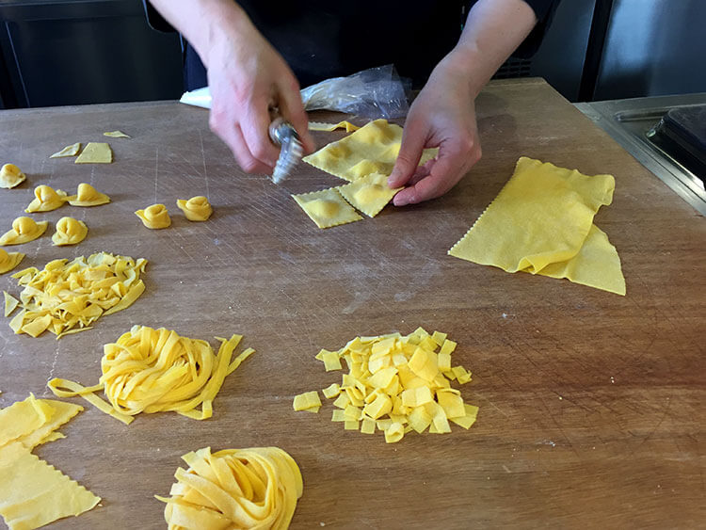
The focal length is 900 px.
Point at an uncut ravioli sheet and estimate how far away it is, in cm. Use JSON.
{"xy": [547, 227], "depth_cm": 105.9}
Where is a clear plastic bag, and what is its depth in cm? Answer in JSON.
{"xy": [361, 93], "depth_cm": 130.8}
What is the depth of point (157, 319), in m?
0.951
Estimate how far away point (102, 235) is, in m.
1.065
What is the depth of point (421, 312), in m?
0.957
